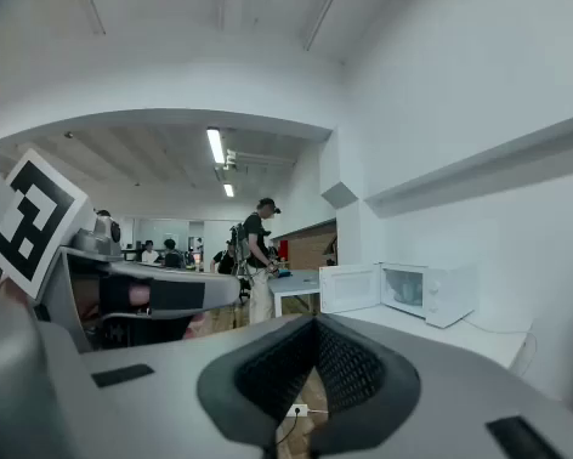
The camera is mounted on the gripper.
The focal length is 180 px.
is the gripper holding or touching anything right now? No, the gripper doesn't appear to be holding or touching anything.
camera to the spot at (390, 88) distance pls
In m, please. 0.923
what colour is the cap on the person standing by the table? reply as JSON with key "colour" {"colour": "black"}
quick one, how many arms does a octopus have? An octopus has eight arms.
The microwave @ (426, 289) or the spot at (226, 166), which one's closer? microwave @ (426, 289)
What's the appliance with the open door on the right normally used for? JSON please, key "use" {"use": "heating food"}
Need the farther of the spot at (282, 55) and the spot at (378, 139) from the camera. spot at (282, 55)
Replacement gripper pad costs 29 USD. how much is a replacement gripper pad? 29 USD
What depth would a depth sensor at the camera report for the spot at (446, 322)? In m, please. 0.508
